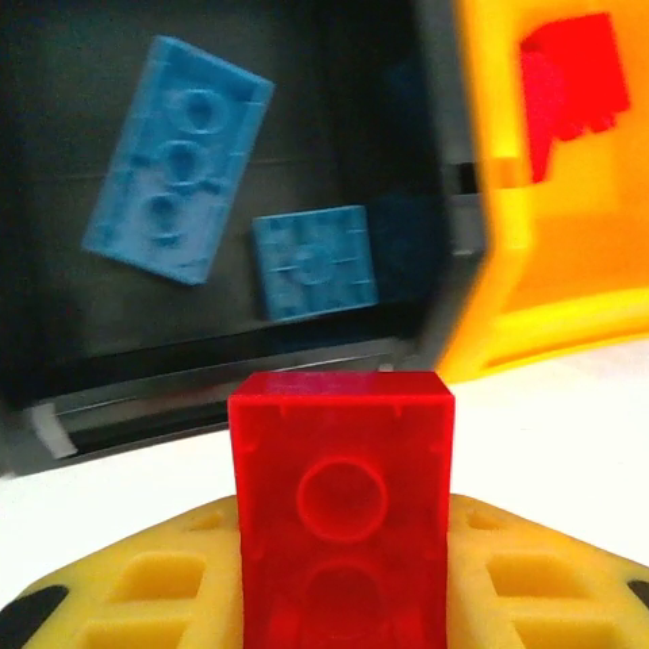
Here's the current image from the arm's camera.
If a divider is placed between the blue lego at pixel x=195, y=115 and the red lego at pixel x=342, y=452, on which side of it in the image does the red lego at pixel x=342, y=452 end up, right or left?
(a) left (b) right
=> b
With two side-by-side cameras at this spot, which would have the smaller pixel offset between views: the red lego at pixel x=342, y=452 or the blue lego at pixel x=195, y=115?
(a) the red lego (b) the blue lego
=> b
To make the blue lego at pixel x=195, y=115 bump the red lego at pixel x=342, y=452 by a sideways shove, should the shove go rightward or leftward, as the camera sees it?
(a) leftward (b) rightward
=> b
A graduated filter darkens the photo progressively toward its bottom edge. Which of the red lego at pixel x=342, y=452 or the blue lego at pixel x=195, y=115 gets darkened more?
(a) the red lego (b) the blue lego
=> a
